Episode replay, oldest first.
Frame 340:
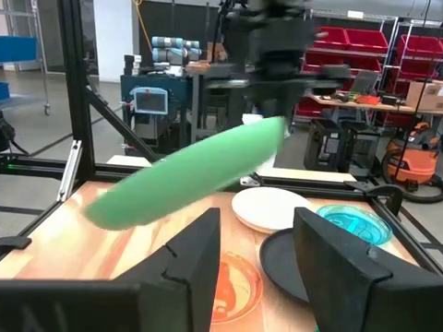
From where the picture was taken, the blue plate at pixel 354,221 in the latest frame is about 0.7 metres away.
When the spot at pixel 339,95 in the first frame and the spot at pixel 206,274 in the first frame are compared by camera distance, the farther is the spot at pixel 339,95 in the first frame.
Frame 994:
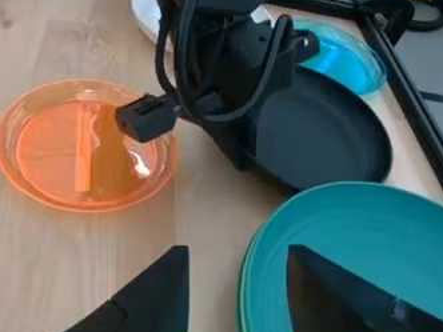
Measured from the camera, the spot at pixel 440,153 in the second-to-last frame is 4.0 metres away.
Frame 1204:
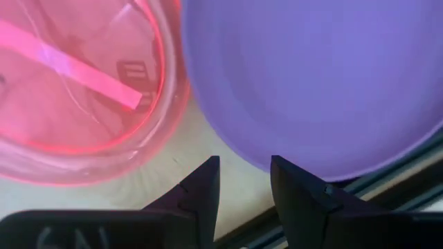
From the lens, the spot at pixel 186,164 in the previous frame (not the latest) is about 0.4 metres away.
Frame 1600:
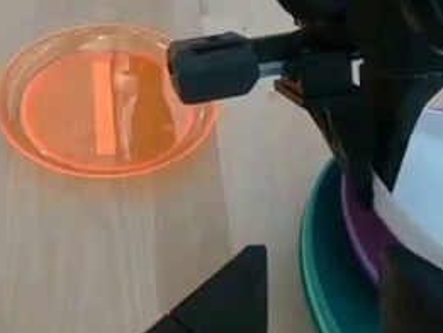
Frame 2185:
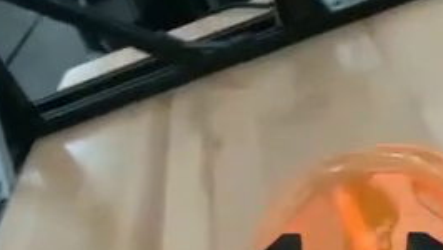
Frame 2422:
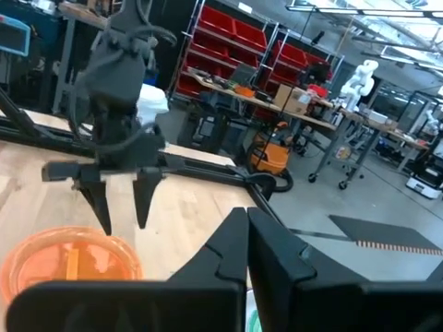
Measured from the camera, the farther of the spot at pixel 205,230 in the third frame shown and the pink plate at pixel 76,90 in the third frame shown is the pink plate at pixel 76,90 in the third frame shown.
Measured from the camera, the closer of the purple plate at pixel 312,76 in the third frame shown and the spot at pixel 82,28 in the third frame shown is the spot at pixel 82,28 in the third frame shown.
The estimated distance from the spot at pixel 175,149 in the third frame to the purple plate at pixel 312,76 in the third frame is 0.1 metres.
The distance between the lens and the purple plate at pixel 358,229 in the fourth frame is 0.3 metres.
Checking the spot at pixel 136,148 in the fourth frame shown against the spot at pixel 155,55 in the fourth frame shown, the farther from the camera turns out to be the spot at pixel 155,55 in the fourth frame shown.
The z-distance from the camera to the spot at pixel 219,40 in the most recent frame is 3.9 metres.
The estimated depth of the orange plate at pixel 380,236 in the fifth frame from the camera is 0.4 metres.
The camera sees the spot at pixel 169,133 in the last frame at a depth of 3.3 metres.
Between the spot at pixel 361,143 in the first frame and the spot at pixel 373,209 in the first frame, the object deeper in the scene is the spot at pixel 361,143 in the first frame.
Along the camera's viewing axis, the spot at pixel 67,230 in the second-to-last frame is 0.5 metres out.
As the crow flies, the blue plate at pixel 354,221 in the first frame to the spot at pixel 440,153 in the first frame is 4.2 metres.
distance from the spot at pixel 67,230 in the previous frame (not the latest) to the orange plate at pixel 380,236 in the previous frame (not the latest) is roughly 0.3 metres
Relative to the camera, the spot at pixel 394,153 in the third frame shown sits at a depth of 0.2 metres.
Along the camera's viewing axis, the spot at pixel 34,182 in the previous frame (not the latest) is 0.6 metres out.
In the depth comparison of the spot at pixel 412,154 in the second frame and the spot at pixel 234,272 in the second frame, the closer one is the spot at pixel 234,272 in the second frame.
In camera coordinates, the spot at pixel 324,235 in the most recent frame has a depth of 2.7 metres.
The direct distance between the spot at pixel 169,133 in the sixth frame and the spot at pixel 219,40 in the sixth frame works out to 1.5 metres.
